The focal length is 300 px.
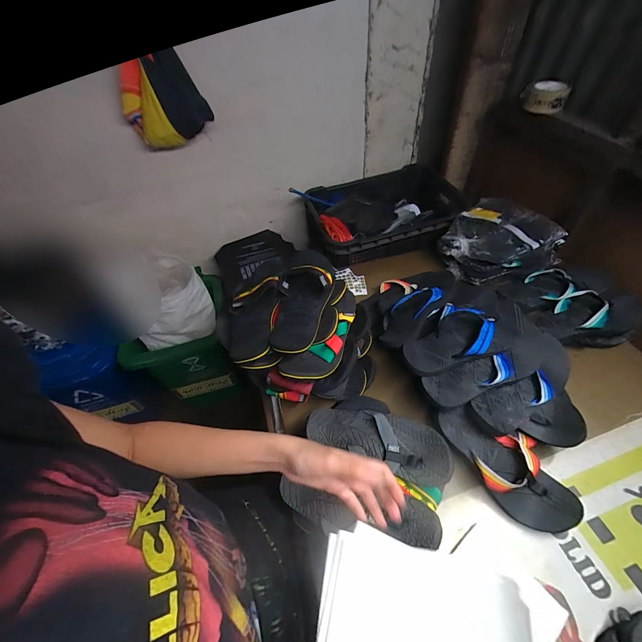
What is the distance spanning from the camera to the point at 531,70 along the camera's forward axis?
906 mm

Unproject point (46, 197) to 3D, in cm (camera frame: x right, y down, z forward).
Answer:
(-103.2, -46.6, 111.8)

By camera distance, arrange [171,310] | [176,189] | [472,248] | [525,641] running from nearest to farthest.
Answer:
[525,641] < [472,248] < [171,310] < [176,189]

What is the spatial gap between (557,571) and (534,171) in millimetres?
1158

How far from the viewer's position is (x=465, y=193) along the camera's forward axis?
1215mm

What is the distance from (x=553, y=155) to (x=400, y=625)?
1303mm

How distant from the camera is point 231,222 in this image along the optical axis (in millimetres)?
1224

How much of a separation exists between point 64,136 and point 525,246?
1.462 m

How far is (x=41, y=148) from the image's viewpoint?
1.001 metres

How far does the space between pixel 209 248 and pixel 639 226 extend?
53.33 inches

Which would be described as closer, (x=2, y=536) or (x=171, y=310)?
(x=2, y=536)

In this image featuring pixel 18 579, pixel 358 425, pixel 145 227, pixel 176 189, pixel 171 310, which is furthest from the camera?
pixel 145 227

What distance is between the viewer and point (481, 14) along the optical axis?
86.0cm

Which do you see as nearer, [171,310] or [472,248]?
[472,248]

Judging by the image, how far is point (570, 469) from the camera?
22.23 inches

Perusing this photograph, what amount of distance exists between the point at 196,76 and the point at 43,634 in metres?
1.116

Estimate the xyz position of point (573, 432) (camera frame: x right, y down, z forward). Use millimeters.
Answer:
(458, 203, 538)

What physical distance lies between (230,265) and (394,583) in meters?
1.281

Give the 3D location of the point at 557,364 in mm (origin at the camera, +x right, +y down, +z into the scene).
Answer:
(485, 90, 611)

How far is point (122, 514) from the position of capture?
18.7 centimetres

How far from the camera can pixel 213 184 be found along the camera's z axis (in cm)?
104.5

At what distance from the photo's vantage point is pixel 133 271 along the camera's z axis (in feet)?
3.658

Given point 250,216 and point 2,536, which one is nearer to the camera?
point 2,536
